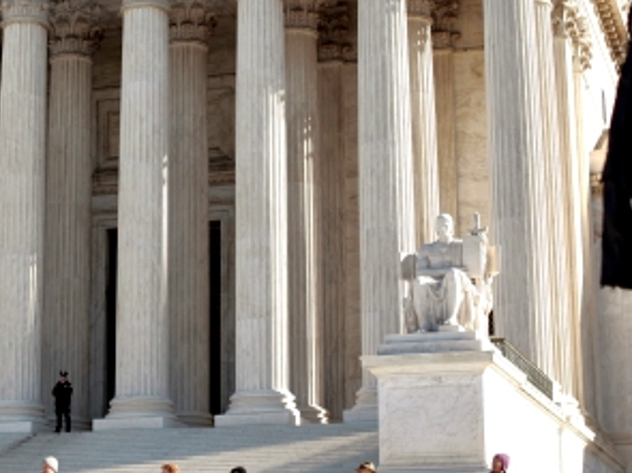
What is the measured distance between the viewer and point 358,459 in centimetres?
2976

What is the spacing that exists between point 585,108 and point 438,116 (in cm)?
506

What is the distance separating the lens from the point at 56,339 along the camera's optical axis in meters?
39.6

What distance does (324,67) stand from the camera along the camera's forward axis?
135 feet

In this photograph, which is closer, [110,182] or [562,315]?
[562,315]

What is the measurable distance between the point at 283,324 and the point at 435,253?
9.07 meters

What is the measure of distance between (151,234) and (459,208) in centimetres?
888

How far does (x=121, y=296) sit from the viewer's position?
116 feet

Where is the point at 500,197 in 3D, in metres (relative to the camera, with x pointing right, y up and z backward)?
(3.72, 0.79, -33.60)

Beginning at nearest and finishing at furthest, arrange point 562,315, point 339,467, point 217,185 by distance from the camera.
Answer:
point 339,467 < point 562,315 < point 217,185

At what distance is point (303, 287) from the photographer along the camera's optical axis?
37.4 m

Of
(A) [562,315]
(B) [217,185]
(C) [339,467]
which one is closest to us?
(C) [339,467]

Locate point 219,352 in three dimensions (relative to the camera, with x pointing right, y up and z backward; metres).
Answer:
(-2.43, -2.92, -41.25)

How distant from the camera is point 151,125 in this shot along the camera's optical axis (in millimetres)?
35696

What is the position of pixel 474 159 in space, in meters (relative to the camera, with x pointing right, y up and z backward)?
(3.90, 1.91, -40.87)

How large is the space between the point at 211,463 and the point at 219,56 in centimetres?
1512

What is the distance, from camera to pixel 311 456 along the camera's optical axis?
30376mm

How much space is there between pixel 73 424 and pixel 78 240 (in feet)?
14.9

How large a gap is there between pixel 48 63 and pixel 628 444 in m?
17.2

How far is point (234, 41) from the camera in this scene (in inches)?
1705

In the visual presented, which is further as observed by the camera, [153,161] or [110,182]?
[110,182]

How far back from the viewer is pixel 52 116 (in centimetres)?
4083
